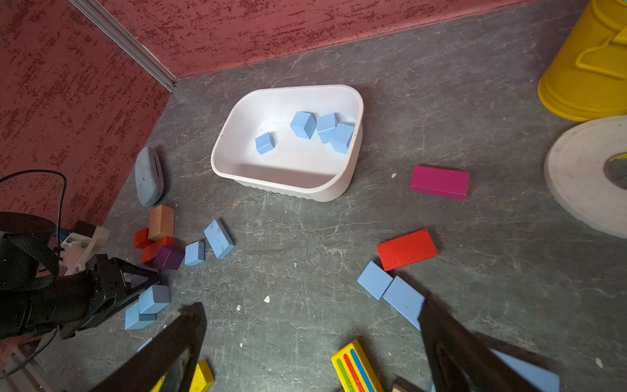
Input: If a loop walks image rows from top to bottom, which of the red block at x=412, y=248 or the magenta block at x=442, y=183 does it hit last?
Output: the red block
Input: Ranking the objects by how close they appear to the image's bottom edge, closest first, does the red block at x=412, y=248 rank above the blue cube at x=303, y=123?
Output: yes
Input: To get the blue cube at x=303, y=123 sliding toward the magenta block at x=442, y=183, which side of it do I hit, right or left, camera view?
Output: left
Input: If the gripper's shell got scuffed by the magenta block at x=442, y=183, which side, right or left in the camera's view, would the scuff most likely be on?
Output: right
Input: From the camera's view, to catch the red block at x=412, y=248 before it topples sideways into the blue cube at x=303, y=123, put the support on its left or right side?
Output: left
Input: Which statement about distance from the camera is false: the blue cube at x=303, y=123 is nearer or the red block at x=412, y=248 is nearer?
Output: the blue cube is nearer
